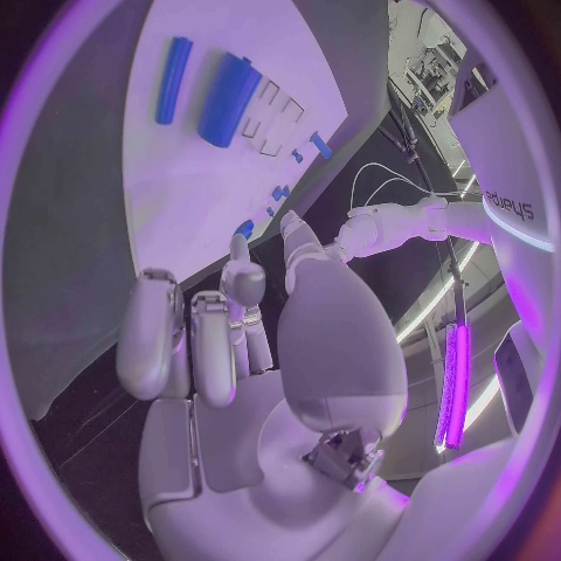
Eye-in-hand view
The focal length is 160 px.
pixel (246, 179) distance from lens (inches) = 8.9
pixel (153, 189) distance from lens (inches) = 4.6
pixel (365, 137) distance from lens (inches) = 18.7
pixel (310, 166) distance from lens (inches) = 14.4
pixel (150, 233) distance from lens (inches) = 6.0
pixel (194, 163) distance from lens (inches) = 5.3
